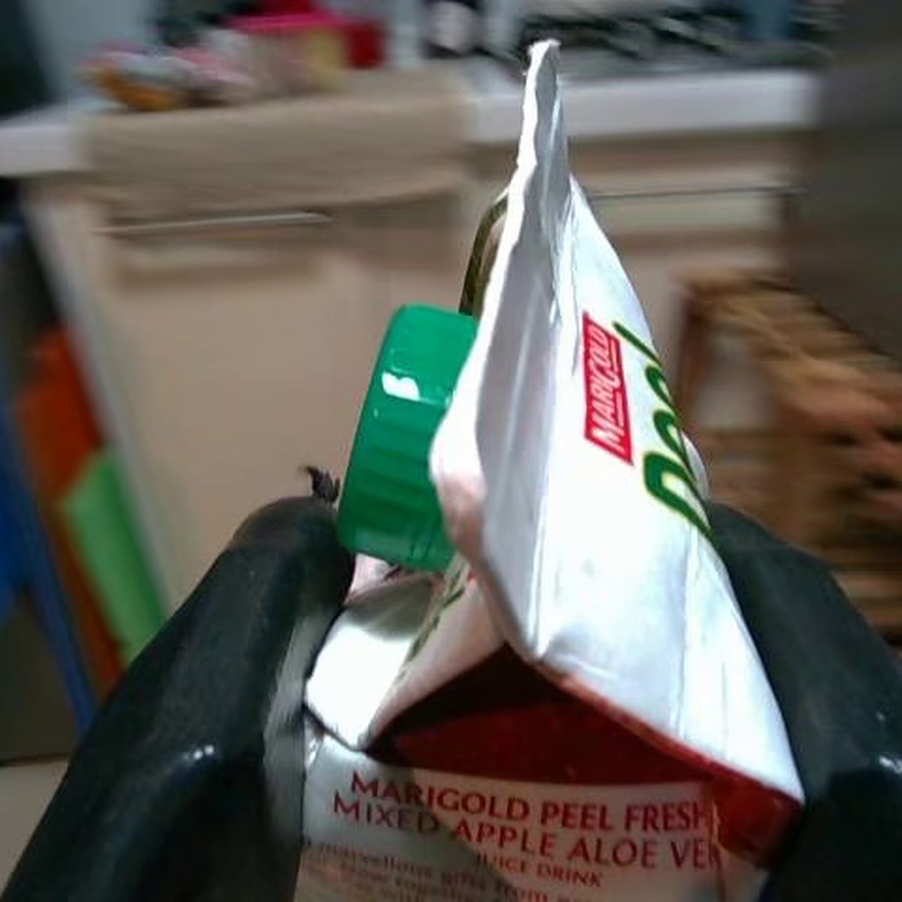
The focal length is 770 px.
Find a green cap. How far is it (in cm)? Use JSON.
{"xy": [388, 521], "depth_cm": 8.2}
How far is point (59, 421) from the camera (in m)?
0.770
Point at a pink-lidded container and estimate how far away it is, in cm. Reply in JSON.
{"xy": [318, 38], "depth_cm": 67.7}
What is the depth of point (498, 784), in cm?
6.3
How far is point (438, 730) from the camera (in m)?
0.064
